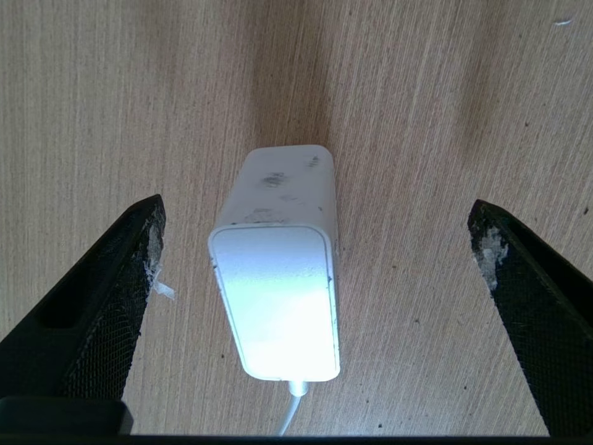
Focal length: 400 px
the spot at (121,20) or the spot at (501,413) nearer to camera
It looks like the spot at (121,20) is nearer.
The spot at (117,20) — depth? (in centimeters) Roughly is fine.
The spot at (117,20) sits about 16 centimeters away.
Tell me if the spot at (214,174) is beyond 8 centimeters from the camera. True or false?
True.
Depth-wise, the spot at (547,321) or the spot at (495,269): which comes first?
The spot at (547,321), it seems.
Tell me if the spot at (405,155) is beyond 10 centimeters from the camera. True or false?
True.
